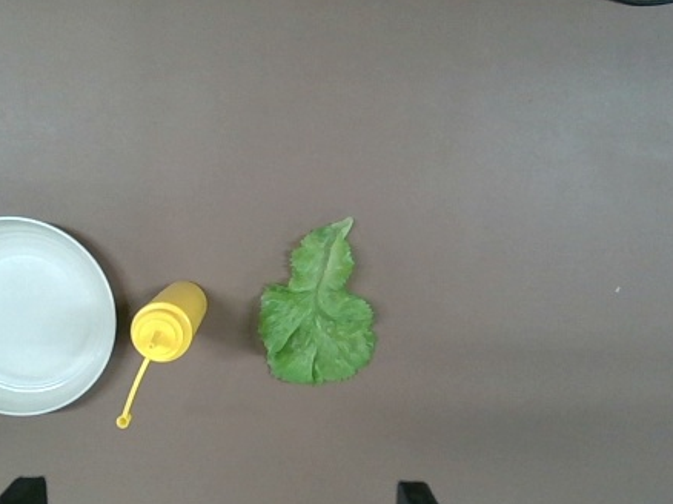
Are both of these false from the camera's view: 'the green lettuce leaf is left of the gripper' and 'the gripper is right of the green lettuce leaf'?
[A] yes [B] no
[A] yes
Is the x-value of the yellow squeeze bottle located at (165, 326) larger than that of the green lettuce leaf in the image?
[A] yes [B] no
[B] no
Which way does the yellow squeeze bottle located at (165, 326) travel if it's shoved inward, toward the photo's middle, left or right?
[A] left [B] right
[B] right
